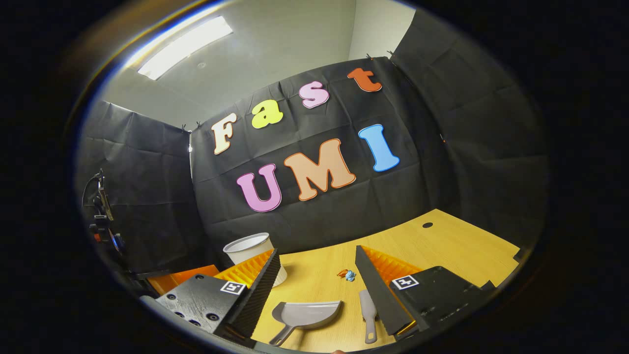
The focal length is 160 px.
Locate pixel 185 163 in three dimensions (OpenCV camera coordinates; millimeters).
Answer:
(-1298, -191, 1168)

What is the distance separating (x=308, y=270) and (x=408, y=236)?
0.55 m

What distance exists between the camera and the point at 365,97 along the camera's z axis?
1017 millimetres

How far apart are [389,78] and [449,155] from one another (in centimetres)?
87.0

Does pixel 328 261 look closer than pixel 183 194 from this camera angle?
Yes

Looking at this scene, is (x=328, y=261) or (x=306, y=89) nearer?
(x=328, y=261)

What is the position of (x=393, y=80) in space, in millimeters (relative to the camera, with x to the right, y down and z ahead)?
(669, -973, 959)

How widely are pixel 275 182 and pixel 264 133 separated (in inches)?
17.30

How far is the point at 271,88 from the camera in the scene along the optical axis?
3.802 ft

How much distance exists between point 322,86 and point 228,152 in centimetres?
100.7

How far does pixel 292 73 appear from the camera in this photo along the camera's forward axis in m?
1.17

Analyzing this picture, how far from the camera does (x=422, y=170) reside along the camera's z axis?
922 millimetres

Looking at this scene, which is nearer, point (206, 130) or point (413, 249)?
point (413, 249)

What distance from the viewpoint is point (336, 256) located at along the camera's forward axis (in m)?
0.74

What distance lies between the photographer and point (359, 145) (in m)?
1.00

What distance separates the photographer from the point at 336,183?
1.01 meters

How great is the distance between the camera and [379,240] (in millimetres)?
779

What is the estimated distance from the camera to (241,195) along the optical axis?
43.73 inches

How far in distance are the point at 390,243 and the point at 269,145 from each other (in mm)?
1078

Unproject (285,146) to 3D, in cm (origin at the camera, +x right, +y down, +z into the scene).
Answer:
(-21.6, -27.5, 108.5)

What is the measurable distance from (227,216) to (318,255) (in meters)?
0.81
